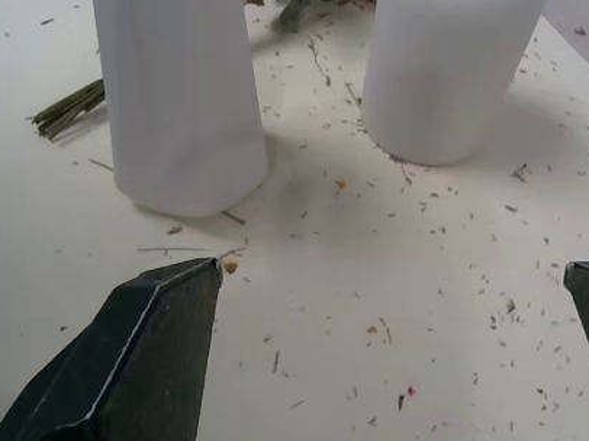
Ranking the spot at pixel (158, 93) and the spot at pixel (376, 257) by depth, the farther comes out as the spot at pixel (376, 257).
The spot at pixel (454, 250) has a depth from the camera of 11 inches.
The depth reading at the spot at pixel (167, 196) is 11 inches.
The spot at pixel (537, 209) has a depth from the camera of 12 inches.
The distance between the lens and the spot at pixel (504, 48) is 10 inches.
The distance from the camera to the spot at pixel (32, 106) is 13 inches.
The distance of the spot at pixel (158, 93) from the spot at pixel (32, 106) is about 5 inches.
